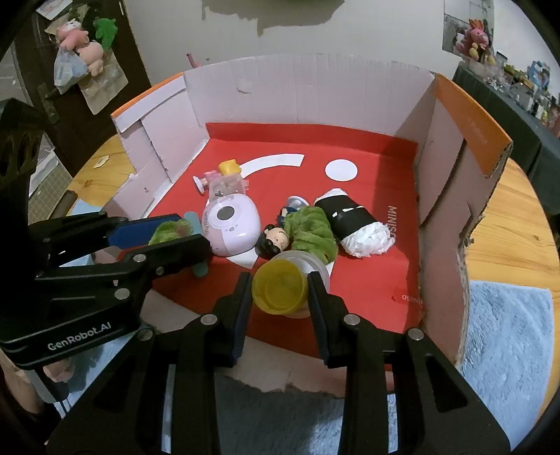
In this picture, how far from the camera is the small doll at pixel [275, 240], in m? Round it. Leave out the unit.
0.14

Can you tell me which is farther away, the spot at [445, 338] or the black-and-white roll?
black-and-white roll

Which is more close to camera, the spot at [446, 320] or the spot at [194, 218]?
spot at [446, 320]

